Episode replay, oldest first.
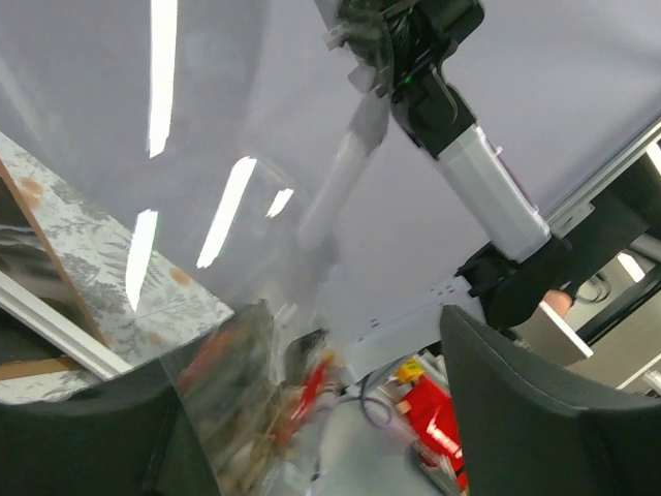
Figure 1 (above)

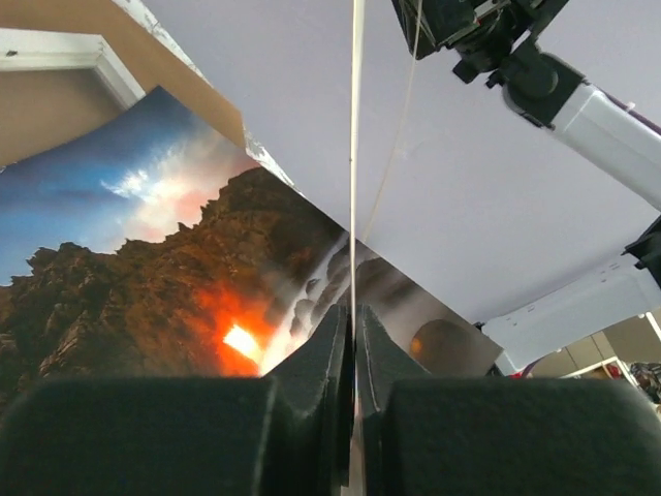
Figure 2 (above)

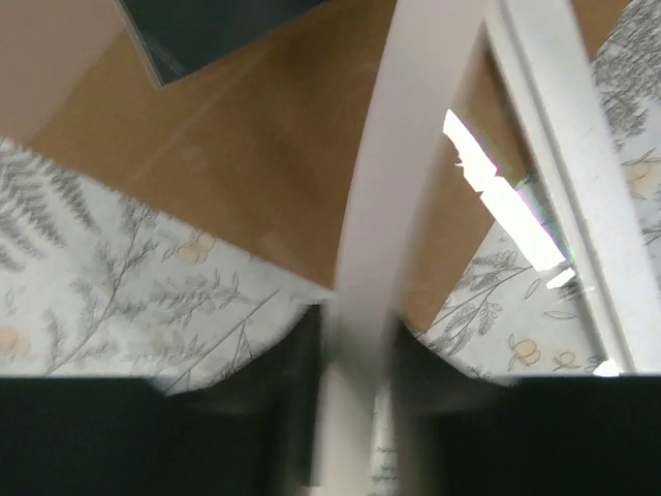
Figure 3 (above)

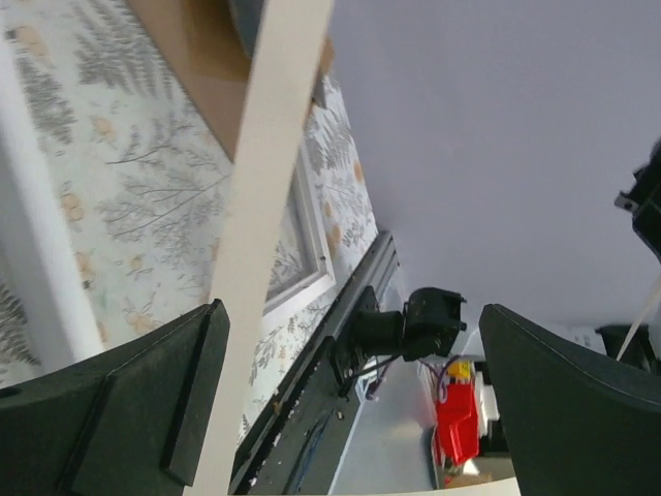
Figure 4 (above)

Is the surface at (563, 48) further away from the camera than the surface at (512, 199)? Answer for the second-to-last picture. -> No.
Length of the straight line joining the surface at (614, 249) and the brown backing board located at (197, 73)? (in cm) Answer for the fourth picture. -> I get 77.4 cm.
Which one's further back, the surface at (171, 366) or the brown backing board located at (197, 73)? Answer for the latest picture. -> The more distant is the brown backing board located at (197, 73).
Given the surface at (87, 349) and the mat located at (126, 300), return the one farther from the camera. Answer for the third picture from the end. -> The mat located at (126, 300) is the farther one.
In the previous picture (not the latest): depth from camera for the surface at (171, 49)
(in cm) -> Depth: 14.9 cm.
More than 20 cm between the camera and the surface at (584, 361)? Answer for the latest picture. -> No.
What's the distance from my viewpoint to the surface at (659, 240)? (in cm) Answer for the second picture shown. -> About 47.1 cm from the camera.
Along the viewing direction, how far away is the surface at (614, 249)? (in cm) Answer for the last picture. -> 79.2 cm.
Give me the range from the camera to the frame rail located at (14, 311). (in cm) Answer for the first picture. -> Its depth is about 43.5 cm.
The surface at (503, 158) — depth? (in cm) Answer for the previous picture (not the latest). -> It's 17.2 cm away.
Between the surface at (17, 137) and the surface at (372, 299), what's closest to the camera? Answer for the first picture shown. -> Pretty sure it's the surface at (17, 137).
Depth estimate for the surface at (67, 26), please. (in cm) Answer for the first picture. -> Approximately 70.1 cm.
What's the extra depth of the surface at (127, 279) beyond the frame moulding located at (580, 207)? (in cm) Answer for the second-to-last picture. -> 5.6 cm farther.
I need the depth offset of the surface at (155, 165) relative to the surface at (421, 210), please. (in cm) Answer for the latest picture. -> -53.6 cm.
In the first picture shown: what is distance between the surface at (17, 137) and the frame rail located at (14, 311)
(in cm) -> Somewhere around 39.5 cm.
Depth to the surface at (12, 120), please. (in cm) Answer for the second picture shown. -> About 30.8 cm.
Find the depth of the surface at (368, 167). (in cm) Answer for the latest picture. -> The depth is 86.9 cm.
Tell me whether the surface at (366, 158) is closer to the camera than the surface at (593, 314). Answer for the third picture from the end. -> No.
